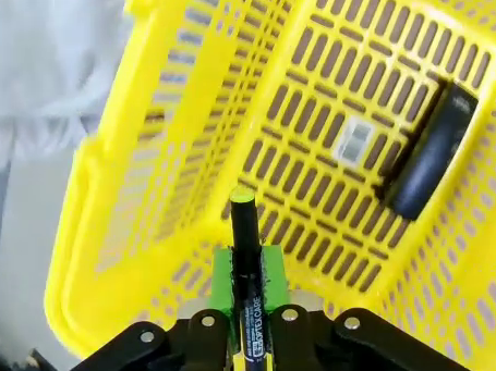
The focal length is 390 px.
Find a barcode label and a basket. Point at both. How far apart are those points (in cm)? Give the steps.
Barcode label: pixel (354, 139), depth: about 32.7 cm
Basket: pixel (303, 16), depth: about 32.3 cm
Difference in the image plane: about 11.6 cm
Depth difference = 32.7 - 32.3 = 0.4 cm
Straight-line distance = sqrt(difference in the image plane^2 + depth difference^2) = sqrt(11.6^2 + 0.4^2) = 11.6 cm
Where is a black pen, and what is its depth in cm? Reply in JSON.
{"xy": [245, 225], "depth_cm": 13.9}
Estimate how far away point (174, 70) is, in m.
0.21
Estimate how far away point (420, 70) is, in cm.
29.9
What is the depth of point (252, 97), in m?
0.34
